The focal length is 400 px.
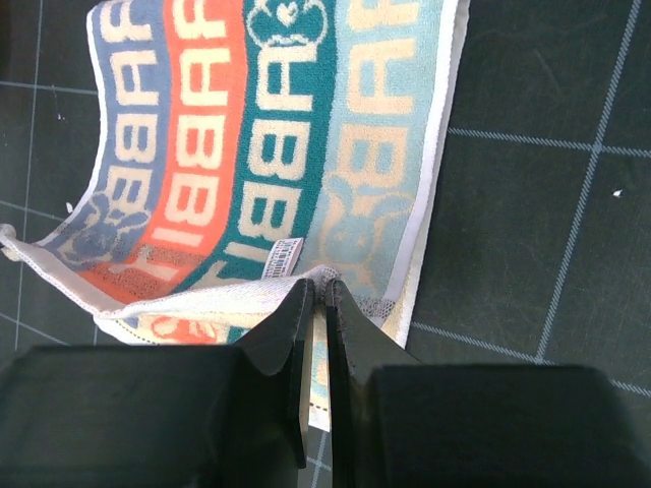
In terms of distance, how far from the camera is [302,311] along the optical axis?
109 millimetres

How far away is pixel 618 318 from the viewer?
0.615 ft

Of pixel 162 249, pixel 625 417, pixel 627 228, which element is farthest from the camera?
pixel 162 249

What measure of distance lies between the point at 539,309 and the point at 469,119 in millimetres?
104

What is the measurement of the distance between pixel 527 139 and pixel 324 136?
4.19 inches

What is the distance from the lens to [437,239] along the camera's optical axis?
0.717ft

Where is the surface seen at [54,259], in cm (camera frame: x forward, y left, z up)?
(24.0, 16.6, -1.0)

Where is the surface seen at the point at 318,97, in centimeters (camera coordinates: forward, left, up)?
(22.8, 0.5, 8.4)

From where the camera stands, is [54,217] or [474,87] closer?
[474,87]

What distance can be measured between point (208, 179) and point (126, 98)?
93mm

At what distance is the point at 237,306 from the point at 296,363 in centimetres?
8.9

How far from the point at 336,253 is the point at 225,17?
0.161m

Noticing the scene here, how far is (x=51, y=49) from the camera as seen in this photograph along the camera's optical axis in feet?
1.086

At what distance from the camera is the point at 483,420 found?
0.031 m

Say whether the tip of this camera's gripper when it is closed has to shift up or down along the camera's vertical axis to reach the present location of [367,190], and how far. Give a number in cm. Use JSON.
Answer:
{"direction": "up", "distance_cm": 4.7}

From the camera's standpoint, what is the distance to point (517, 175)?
201 millimetres

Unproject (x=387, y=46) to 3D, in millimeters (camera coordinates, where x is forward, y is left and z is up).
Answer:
(204, -31, 102)

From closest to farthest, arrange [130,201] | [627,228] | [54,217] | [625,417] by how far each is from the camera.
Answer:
[625,417]
[627,228]
[130,201]
[54,217]

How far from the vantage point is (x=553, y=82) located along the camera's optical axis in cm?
19.2

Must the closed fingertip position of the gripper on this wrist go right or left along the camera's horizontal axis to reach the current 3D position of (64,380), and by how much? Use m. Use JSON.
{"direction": "left", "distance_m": 0.019}

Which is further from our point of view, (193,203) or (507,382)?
(193,203)

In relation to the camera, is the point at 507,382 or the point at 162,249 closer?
the point at 507,382

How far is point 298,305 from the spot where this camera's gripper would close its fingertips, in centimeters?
3.6

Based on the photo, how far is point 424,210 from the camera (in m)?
0.201

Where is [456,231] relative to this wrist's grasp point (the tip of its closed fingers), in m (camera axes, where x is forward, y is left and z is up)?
(0.065, -0.072, 0.025)

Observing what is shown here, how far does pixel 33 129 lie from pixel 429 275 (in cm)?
35.9

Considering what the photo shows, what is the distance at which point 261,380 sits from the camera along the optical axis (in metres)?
0.043
